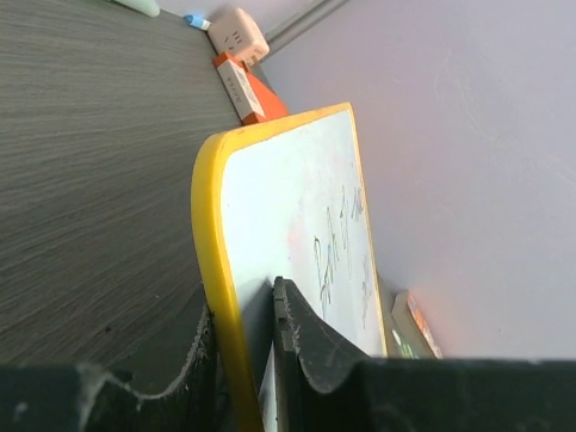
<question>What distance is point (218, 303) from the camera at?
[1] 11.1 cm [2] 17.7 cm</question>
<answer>1</answer>
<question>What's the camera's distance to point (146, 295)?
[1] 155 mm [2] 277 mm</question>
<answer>2</answer>
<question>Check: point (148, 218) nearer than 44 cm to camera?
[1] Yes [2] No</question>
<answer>1</answer>
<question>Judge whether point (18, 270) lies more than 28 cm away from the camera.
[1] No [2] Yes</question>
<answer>1</answer>
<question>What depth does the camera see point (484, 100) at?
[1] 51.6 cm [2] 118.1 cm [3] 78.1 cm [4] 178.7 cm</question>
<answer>3</answer>
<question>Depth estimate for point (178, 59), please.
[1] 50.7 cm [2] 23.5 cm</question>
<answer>1</answer>
